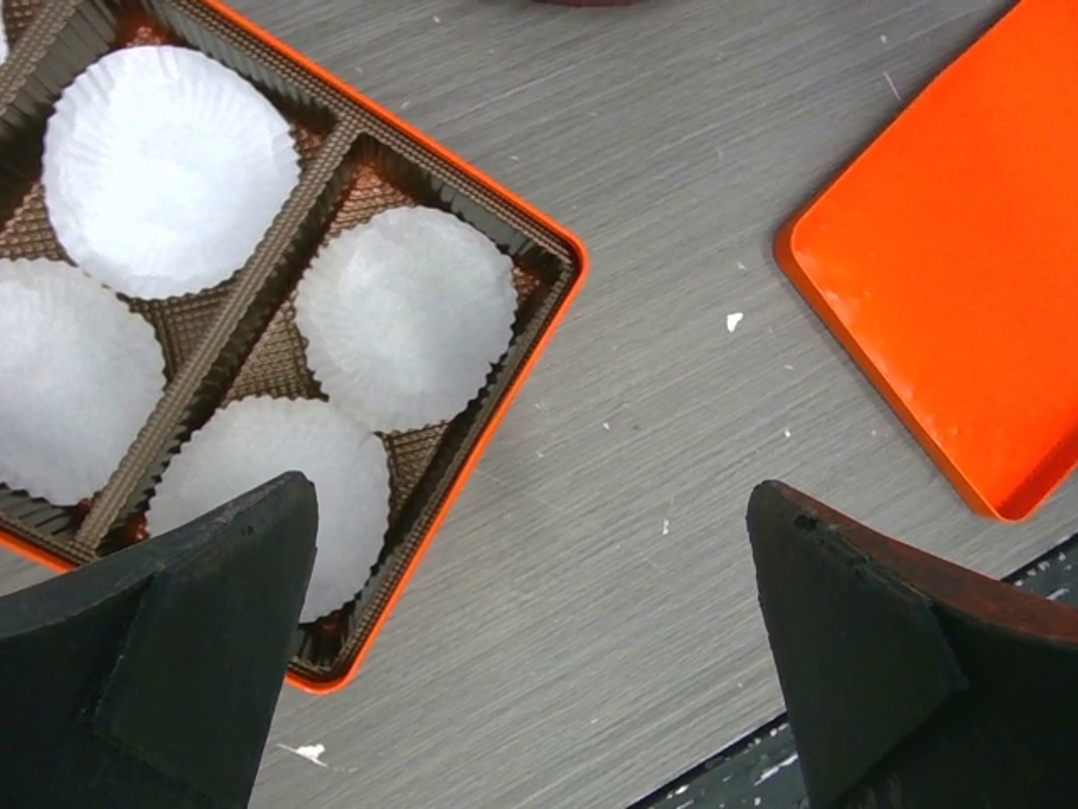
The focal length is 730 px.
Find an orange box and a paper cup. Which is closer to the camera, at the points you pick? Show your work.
Orange box: at (1016, 257), depth ≈ 39.4 cm
Paper cup: at (167, 160), depth ≈ 29.8 cm
Depths: 29.8 < 39.4
Closer to the camera: paper cup
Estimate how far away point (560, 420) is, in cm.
34.3
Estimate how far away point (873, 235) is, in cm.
37.5
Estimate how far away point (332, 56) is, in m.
0.32
